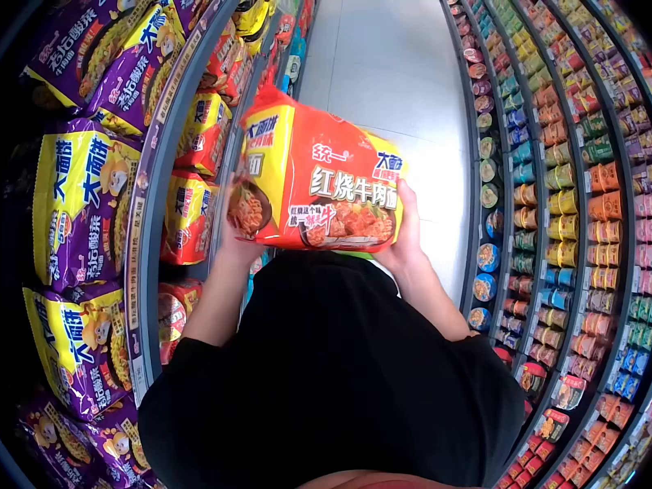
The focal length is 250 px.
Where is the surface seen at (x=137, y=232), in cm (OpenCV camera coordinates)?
(-27.8, -1.9, 29.3)

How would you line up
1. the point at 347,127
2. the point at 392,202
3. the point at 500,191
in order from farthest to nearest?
the point at 500,191, the point at 392,202, the point at 347,127

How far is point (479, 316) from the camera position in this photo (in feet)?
4.736

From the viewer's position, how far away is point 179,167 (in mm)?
517

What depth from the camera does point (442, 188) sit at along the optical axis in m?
1.950

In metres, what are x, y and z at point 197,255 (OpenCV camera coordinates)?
(-0.315, 0.025, 0.560)

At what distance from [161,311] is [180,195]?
0.265m

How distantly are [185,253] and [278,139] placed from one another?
1.434 feet

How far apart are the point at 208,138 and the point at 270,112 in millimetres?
420

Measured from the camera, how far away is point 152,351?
1.034 ft

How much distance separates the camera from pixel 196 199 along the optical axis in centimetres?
51.3

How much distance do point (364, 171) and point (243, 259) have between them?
0.239 m

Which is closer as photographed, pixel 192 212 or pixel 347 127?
pixel 347 127

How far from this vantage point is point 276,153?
0.665 ft

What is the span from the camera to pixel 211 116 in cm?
51.6

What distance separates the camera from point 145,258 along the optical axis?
308mm

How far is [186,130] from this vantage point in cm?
50.6

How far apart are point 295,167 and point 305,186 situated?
21mm

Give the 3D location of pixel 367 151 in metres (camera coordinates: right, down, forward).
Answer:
(0.047, -0.105, 0.267)

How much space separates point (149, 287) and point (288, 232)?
27.1 cm

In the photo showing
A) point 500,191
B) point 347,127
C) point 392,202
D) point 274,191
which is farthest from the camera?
point 500,191

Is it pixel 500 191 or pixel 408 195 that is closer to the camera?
pixel 408 195

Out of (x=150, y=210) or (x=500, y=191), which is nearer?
(x=150, y=210)
